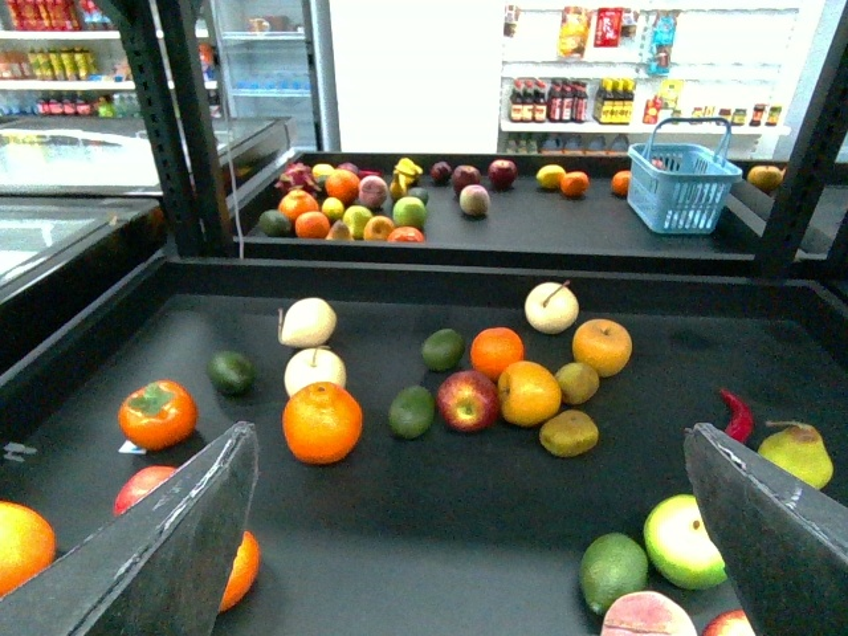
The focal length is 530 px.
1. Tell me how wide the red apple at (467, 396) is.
7.9 centimeters
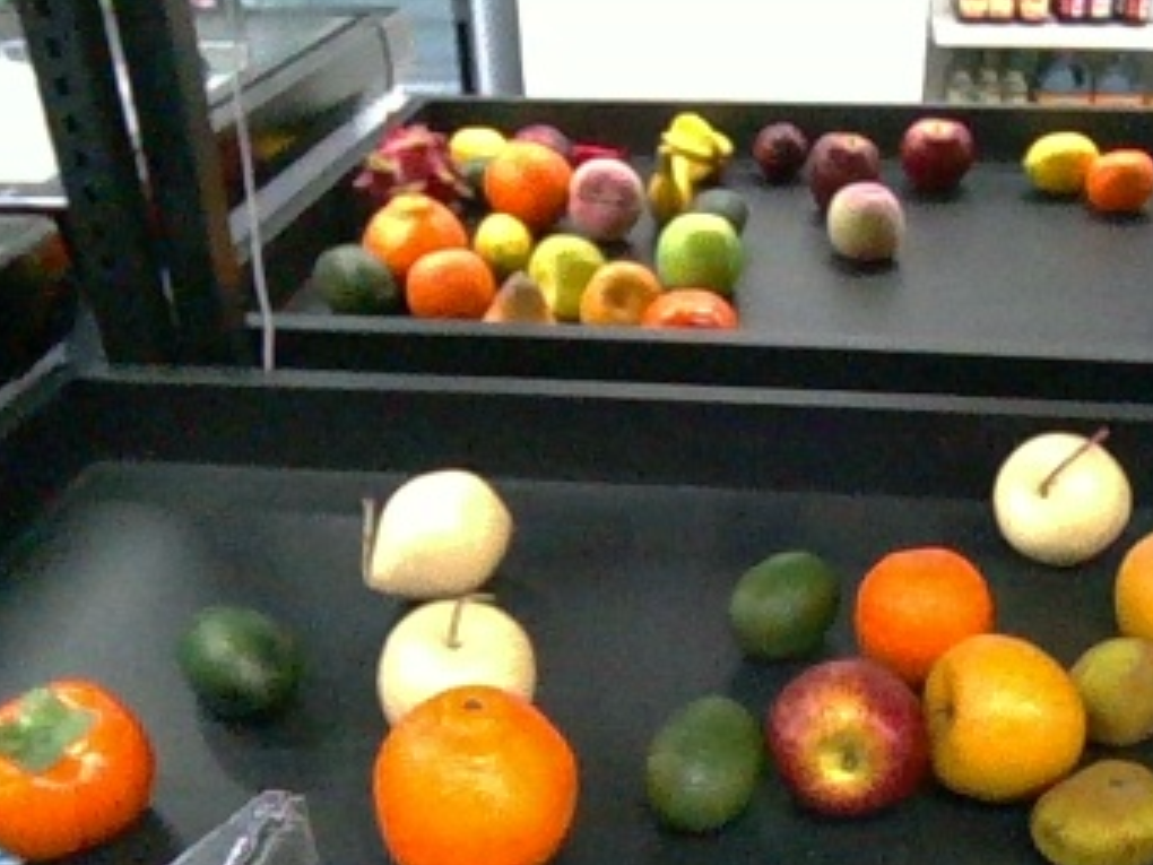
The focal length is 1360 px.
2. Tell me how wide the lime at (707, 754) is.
5.8 centimeters
